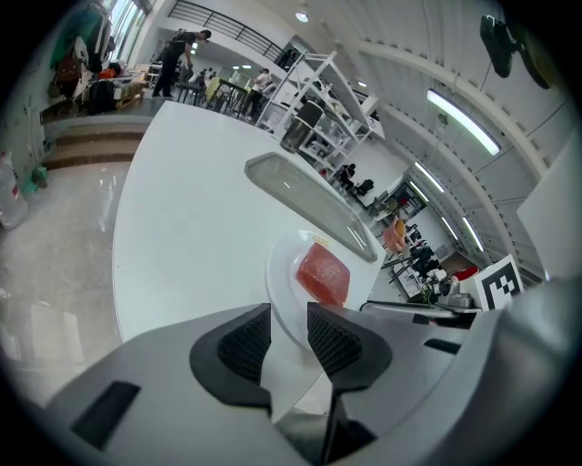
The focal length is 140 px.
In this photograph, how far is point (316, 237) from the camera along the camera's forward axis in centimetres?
20.2

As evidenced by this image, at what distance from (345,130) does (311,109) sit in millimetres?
2684

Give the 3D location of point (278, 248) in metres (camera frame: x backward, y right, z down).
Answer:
(-0.149, -0.012, 0.015)

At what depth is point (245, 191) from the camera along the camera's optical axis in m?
0.194

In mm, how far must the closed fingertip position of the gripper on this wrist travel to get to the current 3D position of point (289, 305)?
12

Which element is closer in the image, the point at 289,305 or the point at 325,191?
the point at 289,305

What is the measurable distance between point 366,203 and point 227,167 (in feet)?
19.550

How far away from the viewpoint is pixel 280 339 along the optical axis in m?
0.092

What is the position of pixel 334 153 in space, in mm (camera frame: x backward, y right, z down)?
(-2679, 967, -1789)

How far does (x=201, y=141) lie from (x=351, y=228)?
40.3cm

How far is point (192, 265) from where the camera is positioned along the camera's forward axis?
0.093m

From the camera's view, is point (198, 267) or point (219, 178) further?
point (219, 178)

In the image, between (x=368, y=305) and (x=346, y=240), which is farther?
(x=346, y=240)

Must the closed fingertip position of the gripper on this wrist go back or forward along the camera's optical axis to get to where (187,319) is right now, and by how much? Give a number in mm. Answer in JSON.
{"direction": "back", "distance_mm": 41}

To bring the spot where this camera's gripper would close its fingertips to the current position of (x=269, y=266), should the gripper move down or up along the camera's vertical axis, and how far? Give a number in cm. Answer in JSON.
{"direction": "up", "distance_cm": 2.3}

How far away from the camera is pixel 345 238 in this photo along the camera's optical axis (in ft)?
0.932

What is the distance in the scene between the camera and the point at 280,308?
10.7 cm

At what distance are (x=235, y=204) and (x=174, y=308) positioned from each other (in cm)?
13.1

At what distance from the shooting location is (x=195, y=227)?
114mm

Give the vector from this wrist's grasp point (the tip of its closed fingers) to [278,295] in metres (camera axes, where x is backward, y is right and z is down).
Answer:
(-0.004, -0.018, -0.001)

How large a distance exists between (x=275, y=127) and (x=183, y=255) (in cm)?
217.3

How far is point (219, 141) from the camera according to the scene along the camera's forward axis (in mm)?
260

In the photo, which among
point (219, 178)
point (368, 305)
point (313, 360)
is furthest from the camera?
point (219, 178)

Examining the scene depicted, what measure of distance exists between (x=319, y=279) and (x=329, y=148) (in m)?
3.319

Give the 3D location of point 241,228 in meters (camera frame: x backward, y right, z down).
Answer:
(-0.146, -0.053, -0.007)

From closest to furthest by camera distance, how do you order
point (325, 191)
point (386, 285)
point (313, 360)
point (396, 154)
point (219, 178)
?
point (313, 360)
point (219, 178)
point (325, 191)
point (386, 285)
point (396, 154)

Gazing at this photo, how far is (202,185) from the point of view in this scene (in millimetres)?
151
